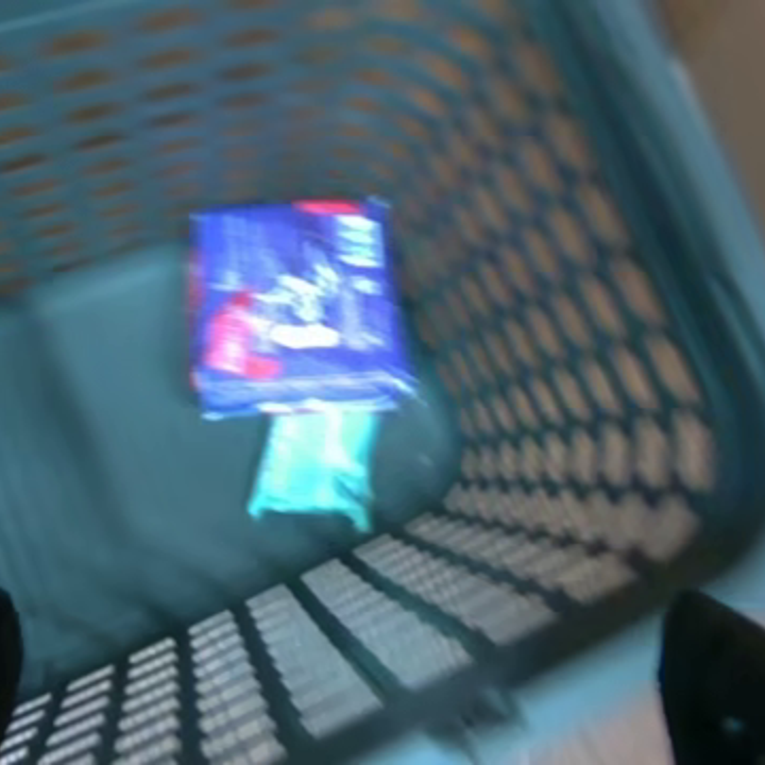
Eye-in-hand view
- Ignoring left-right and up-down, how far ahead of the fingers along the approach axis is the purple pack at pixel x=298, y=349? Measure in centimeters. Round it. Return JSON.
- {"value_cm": 28}
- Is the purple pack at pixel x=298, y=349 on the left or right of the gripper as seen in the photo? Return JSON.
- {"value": "left"}
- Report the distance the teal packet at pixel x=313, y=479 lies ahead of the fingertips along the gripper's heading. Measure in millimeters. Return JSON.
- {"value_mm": 287}
